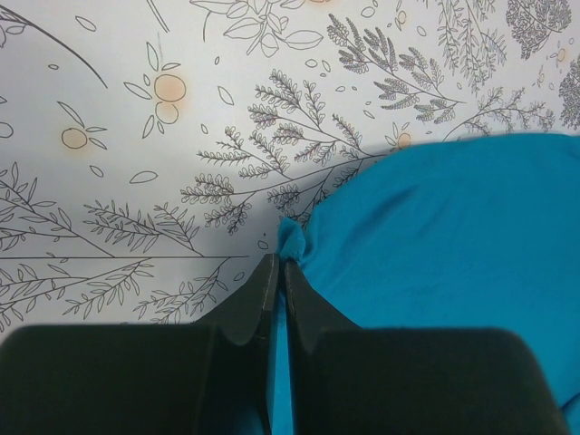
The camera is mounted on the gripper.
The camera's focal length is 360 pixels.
### At what distance from the camera does the spot at (44, 61) appear? Tell me briefly.
125 mm, roughly.

### which one is more distant the spot at (361, 178) or the spot at (49, 99)
Answer in a sentence.
The spot at (361, 178) is further away.

### distance camera the spot at (554, 221)
Answer in a sentence.
It's 313 mm away.

### depth from camera for the spot at (85, 236)
Tell me briefly.
Roughly 147 mm.

### At what distance from the camera does the spot at (493, 186) appear? Tell me briefly.
263 mm, roughly.

### Straight-line distance, the spot at (49, 99) to the spot at (44, 61)? Tell me briefly.
Estimated: 13 mm.

### Camera-to-spot at (476, 199) range? Tell me briefly.
Approximately 259 mm.

